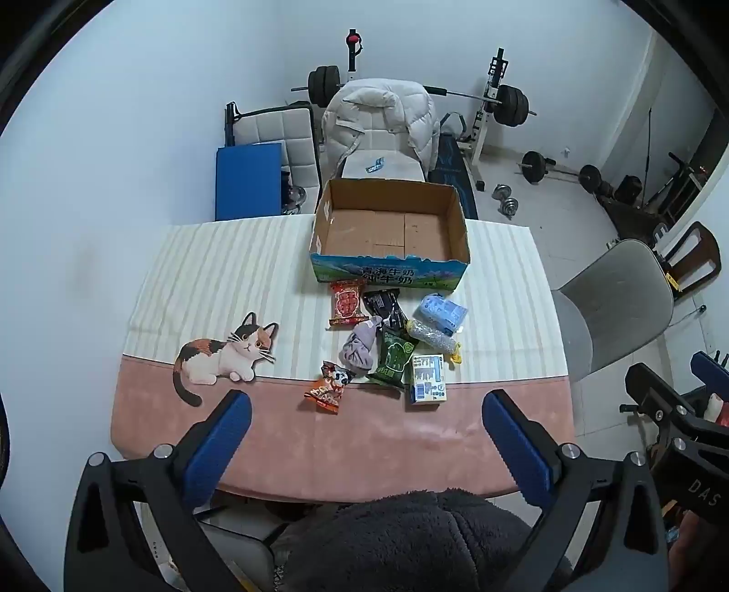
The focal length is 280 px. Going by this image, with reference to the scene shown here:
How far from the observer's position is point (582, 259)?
1531 millimetres

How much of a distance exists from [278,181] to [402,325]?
818 mm

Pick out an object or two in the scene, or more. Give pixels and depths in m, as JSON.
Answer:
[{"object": "puffy coat", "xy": [377, 114], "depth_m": 1.143}, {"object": "loaded barbell", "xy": [510, 106], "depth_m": 1.253}, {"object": "open cardboard box", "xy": [391, 227], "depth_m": 0.689}, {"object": "cat-print cloth", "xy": [218, 291], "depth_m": 0.620}]

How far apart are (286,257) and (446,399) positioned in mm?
481

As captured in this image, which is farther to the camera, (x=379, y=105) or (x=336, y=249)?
(x=379, y=105)

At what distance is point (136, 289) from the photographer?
23.66 inches

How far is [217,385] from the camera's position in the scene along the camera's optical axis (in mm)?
523

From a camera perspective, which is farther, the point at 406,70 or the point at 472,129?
the point at 472,129

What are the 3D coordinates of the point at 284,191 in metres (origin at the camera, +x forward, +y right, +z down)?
(1.131, -0.359, -0.516)

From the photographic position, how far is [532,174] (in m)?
1.796

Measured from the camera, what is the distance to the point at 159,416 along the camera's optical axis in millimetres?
480

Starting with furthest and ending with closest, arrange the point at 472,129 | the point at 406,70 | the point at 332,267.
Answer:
the point at 472,129 → the point at 406,70 → the point at 332,267

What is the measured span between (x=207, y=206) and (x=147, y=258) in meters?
0.375

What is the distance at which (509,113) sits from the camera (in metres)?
1.295

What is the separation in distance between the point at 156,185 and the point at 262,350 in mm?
622

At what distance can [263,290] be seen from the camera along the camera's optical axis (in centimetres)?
62.0

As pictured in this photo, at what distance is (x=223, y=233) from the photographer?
703mm

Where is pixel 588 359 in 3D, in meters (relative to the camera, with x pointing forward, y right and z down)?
(0.800, 0.841, 0.193)
